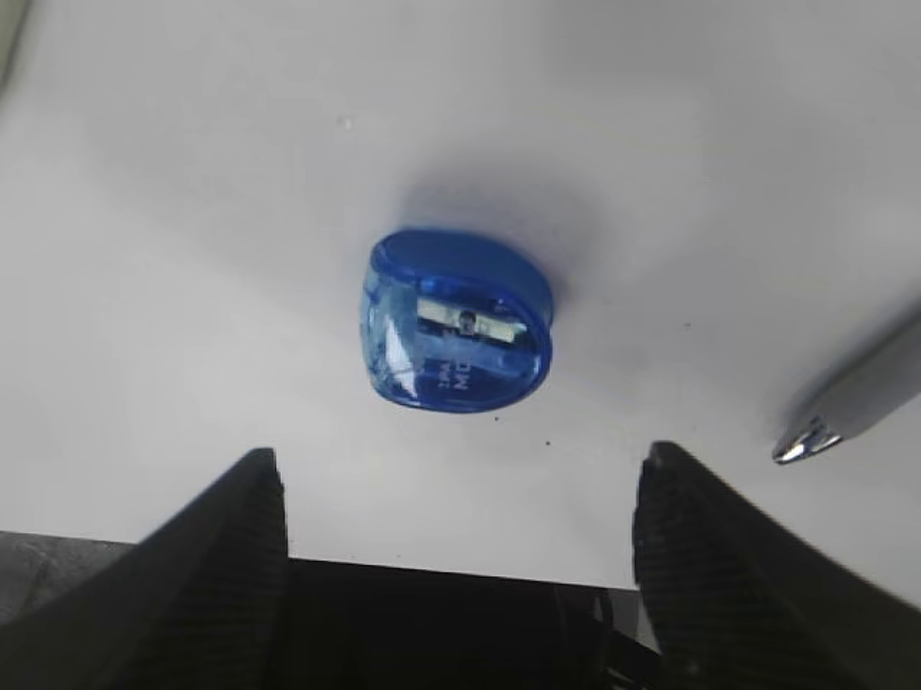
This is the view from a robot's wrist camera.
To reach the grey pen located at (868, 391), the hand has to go right.
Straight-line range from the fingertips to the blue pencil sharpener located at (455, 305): 3.3 cm.
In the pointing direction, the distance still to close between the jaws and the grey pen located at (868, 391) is 2.6 cm.
